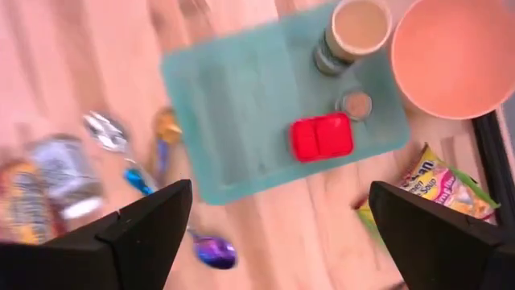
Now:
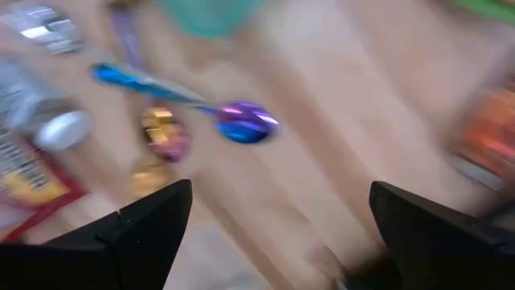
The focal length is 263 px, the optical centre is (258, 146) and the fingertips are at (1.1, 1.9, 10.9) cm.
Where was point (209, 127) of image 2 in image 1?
[189, 244]
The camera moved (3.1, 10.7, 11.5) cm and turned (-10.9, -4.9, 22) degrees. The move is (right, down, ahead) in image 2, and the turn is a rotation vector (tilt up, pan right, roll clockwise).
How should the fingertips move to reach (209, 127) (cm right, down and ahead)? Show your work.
Same point in image 1: (189, 244)
Lens distortion: small
Without the rotation = (189, 244) rotated by (10.9, 4.9, -22) degrees = (245, 203)
Shift in y = 203 - 127 = 76 px
Pixels from centre = 203 - 146 = 57 px
Depth = (focal length · move down - pixels from centre · move ahead) / shift = (263 · 10.7 - 57 · 11.5) / 76 = (2814.1 - 655.5) / 76 = 2158.6 / 76 = 28.4 cm
Right of the camera = (x - centre x) · depth / focal length = (209 - 258) · 28.4 / 263 = -5.3 cm
Down from the camera = (y - centre y) · depth / focal length = (127 - 146) · 28.4 / 263 = -2.1 cm
From the fingertips = (right, down, depth) - fingertips = (-5.3, -2.1, 28.4) - (1.1, 1.9, 10.9) = (-6.4, -4.0, 17.5) cm
Between the fingers? no
